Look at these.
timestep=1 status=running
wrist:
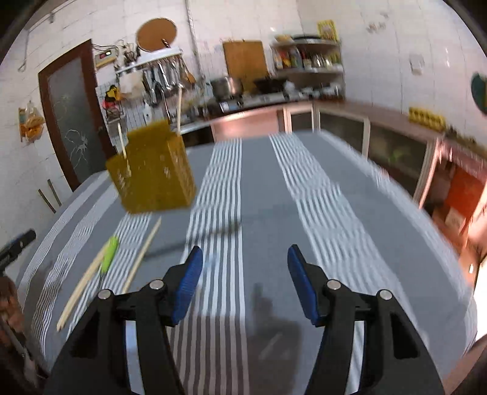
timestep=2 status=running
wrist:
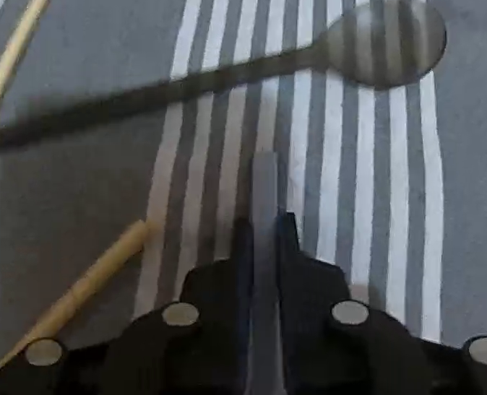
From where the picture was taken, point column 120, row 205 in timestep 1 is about 403 mm away.
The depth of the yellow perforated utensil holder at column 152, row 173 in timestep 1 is 300 mm.
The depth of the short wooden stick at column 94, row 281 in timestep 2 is 125 mm.
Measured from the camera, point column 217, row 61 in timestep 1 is 1378 mm away.
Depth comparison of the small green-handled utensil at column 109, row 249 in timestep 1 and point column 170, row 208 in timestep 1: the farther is point column 170, row 208 in timestep 1.
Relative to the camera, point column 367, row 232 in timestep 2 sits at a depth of 122 mm.
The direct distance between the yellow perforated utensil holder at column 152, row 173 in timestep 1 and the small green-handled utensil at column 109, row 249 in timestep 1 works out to 159 mm.
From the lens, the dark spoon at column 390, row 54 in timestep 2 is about 135 mm away.
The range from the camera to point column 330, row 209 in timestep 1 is 275 mm.
